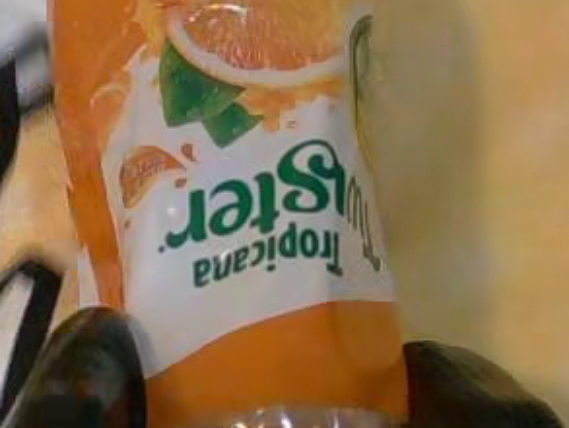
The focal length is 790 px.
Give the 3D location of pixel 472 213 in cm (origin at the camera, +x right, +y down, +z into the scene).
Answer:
(3.0, 0.0, 13.1)

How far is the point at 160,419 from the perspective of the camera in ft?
0.296

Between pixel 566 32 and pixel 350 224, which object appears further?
pixel 566 32

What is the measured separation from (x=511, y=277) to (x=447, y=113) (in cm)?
3.2

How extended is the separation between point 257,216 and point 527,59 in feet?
0.242

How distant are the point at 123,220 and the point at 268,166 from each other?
0.022m

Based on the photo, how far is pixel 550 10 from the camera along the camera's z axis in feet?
0.496

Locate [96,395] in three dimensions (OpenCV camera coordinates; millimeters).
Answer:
(-18, 18, 74)

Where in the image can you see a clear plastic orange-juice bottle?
(251, 224)

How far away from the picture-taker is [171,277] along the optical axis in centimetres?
9.6

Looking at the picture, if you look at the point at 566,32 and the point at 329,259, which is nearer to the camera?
the point at 329,259

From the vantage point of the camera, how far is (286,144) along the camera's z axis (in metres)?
0.099

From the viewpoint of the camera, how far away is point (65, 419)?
69 millimetres

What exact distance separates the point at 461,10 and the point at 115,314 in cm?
9.3

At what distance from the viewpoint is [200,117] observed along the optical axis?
0.104m

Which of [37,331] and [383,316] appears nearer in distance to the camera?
[383,316]

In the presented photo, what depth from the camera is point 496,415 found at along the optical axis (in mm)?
76

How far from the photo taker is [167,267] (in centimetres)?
9.7
